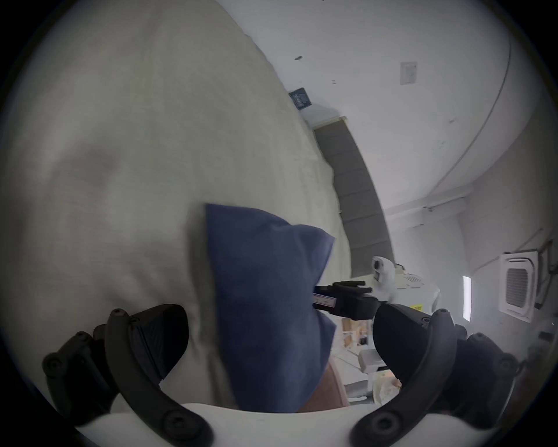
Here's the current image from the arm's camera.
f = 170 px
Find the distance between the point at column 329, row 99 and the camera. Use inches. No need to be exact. Approximately 39in.
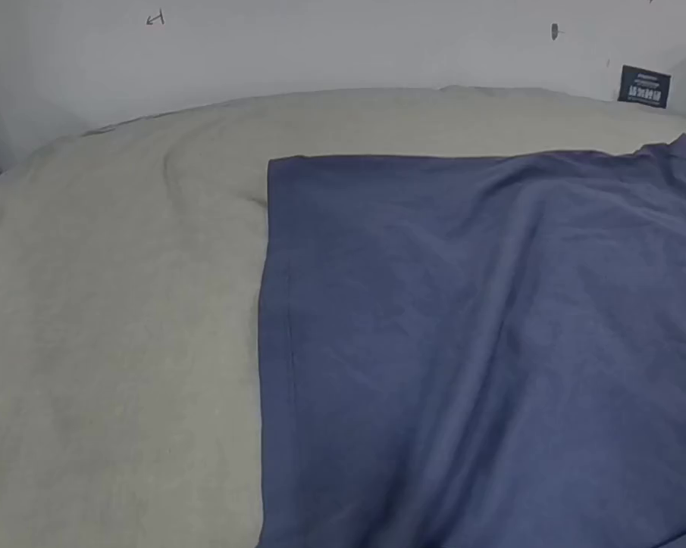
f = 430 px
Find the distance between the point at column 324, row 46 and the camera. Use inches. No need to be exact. Approximately 39in.
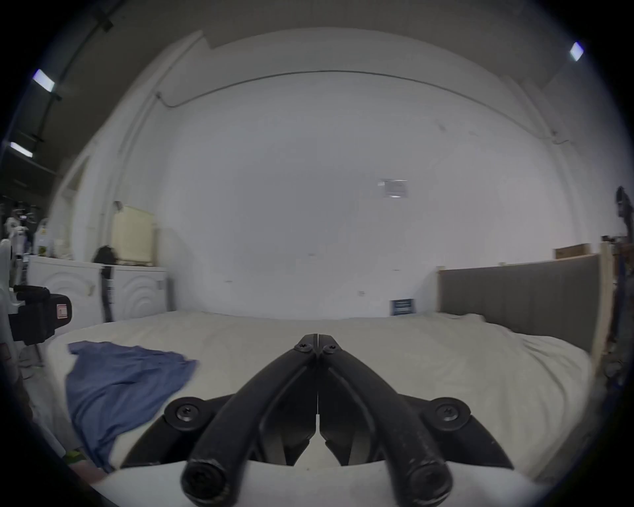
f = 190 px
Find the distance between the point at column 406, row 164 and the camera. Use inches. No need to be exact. Approximately 53in.
